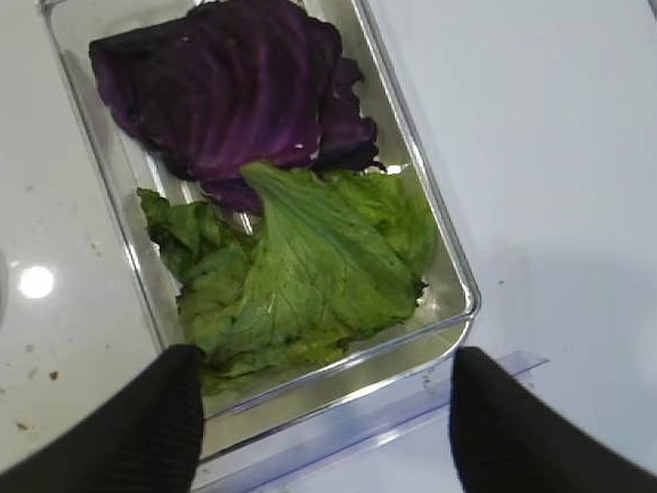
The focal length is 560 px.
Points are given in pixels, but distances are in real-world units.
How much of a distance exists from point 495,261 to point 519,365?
0.182ft

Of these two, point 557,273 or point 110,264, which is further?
point 557,273

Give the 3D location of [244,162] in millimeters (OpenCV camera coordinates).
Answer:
(-37, -37, 243)

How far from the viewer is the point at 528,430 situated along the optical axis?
8.4 centimetres

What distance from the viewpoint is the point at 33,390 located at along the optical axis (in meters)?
0.263

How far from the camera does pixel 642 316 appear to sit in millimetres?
305

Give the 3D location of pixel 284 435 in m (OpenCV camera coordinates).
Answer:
(-0.022, 0.093, 0.278)

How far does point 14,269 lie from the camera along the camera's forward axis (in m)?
0.266

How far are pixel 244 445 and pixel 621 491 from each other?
0.220 metres

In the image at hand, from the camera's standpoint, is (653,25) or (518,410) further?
(653,25)

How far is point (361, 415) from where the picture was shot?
283 mm

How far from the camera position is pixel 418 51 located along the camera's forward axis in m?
0.302

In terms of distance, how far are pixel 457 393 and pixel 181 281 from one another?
0.589 feet

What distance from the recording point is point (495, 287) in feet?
0.975

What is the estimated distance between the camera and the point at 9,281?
26.5 cm

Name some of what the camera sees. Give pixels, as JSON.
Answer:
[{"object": "clear box", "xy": [444, 269]}]

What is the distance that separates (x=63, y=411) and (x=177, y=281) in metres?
0.079
